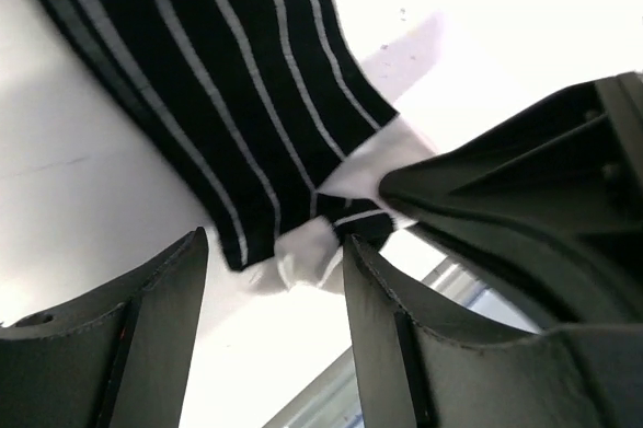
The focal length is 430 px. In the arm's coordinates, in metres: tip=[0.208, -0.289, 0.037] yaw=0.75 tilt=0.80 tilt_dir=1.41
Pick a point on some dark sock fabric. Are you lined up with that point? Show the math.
Dark sock fabric: pixel (203, 25)
Going straight down, the gripper lands at: (239, 217)
Error right in the picture ≈ -0.009 m
Error up in the picture ≈ 0.070 m
Picture right, in the arm's axes = (cos(yaw), sin(yaw)) = (cos(0.75), sin(0.75)) = (0.732, 0.682)
Picture up, in the arm's axes = (-sin(yaw), cos(yaw)) = (-0.682, 0.732)
Move = error right × picture right + error up × picture up = -0.009 × (0.732, 0.682) + 0.070 × (-0.682, 0.732) = (-0.054, 0.045) m
New position = tip + move = (0.208, -0.289) + (-0.054, 0.045) = (0.154, -0.244) m
Length of the move = √((-0.054)² + 0.045²) = 0.070 m
Lined up (within 0.02 m)? 0.070 ≥ 0.02, so no
